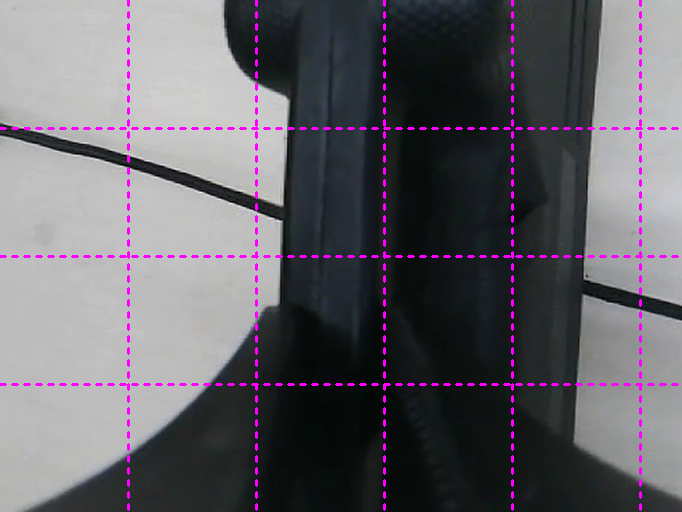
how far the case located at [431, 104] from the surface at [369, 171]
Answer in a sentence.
The distance is about 2 centimeters.

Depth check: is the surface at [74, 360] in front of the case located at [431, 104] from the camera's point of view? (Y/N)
N.

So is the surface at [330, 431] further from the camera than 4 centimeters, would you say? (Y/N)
Y.

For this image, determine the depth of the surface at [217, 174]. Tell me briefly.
Around 34 centimeters.

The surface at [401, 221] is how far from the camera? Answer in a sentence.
That's 11 centimeters.

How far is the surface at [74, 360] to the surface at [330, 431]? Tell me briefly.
roughly 31 centimeters

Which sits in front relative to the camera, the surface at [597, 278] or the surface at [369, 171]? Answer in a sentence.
That would be the surface at [369, 171].

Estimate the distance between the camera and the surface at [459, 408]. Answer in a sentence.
It's roughly 8 centimeters from the lens.

